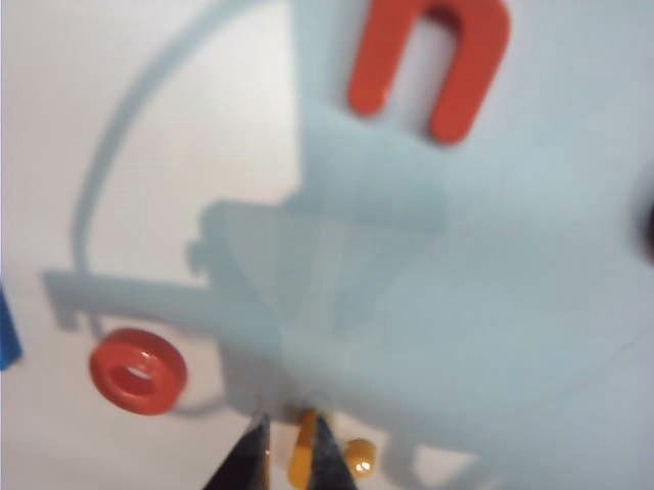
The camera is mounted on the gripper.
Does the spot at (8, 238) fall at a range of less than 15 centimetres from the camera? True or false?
True.
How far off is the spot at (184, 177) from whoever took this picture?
9.6 centimetres.
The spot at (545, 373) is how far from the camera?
10.4 centimetres.
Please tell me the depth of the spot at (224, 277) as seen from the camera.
10.6 centimetres.
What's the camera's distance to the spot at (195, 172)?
9.5 centimetres.
